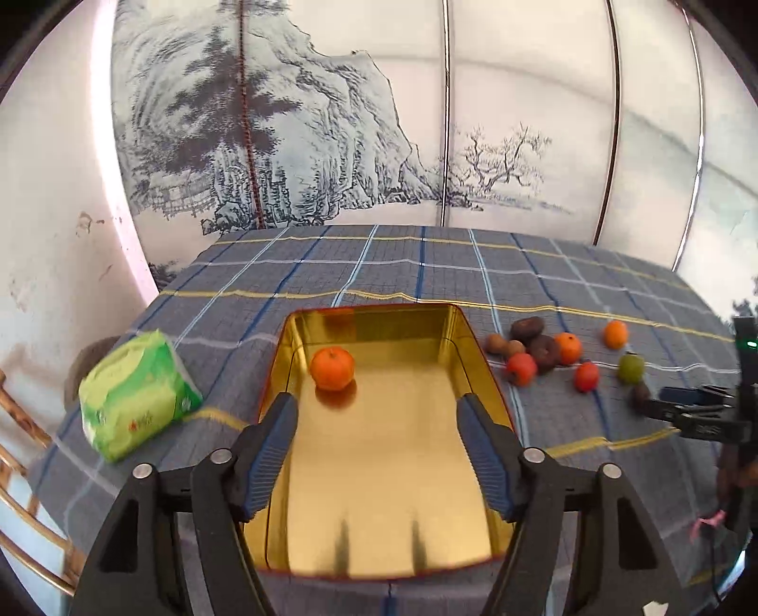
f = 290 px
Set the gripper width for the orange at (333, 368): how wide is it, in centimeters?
about 4.1 centimeters
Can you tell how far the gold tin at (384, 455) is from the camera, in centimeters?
about 21.6 centimeters
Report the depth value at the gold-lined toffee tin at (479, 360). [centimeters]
about 24.2 centimeters
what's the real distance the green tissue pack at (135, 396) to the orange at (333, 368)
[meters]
about 0.192 meters
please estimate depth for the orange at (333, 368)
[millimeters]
about 250 millimeters
